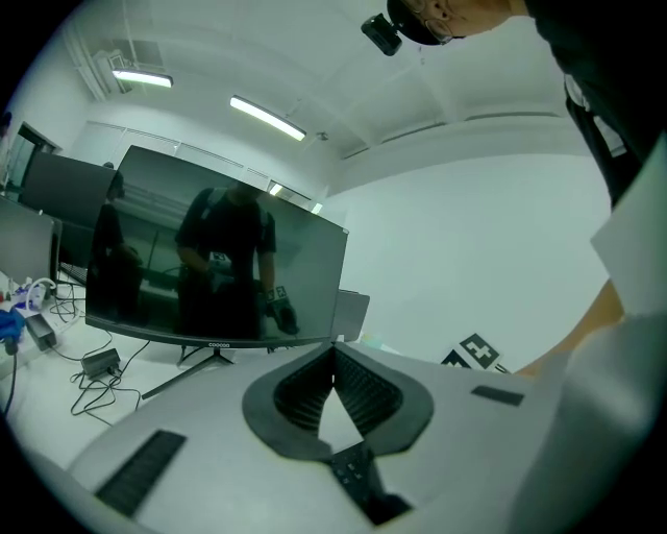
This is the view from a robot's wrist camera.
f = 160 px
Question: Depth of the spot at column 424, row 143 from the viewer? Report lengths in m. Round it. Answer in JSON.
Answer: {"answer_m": 1.72}

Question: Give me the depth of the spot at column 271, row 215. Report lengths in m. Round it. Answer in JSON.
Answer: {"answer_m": 0.34}

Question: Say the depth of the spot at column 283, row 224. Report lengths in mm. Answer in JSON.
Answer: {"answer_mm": 366}

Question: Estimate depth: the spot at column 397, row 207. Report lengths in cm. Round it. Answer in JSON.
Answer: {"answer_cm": 174}

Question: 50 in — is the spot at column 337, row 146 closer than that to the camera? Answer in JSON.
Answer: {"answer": false}

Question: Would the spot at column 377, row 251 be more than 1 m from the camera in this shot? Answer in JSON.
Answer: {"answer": true}

